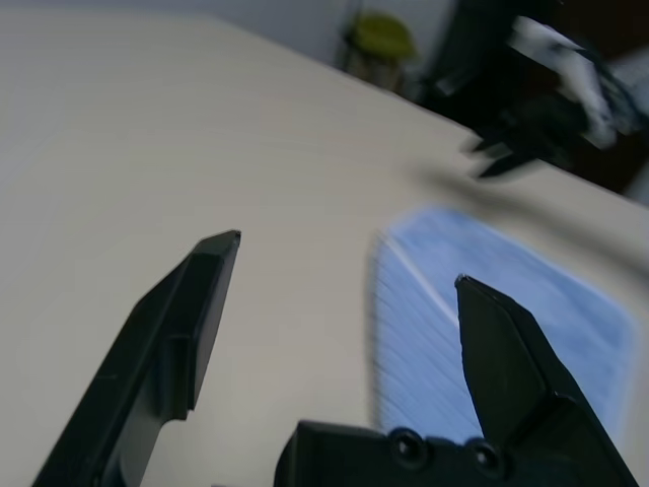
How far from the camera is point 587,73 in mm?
391

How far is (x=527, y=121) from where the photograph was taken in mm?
410

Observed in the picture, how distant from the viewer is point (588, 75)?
1.282 ft

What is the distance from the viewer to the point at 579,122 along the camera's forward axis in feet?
1.30

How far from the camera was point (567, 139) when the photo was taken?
403 mm

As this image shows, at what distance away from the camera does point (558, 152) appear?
0.41 meters

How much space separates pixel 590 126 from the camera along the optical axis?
39.3 cm

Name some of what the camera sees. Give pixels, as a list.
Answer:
- towel [431,340]

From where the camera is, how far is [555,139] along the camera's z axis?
1.332 feet
